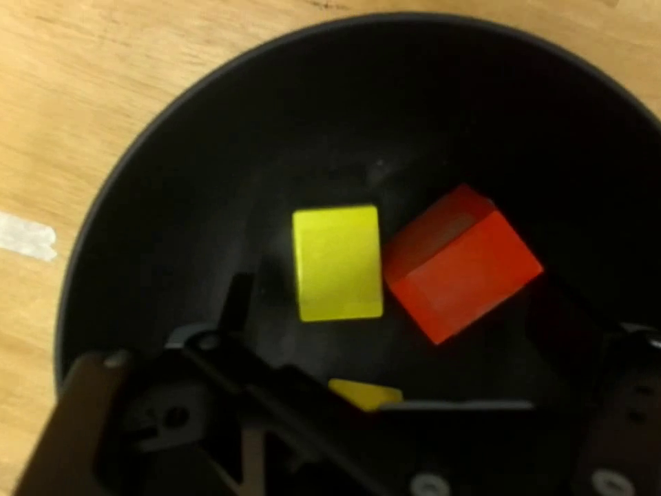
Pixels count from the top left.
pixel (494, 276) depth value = 15.3 centimeters
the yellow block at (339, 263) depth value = 16.4 centimeters
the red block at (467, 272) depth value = 15.3 centimeters
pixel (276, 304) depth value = 18.6 centimeters
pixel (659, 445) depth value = 7.9 centimeters
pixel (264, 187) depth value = 17.4 centimeters
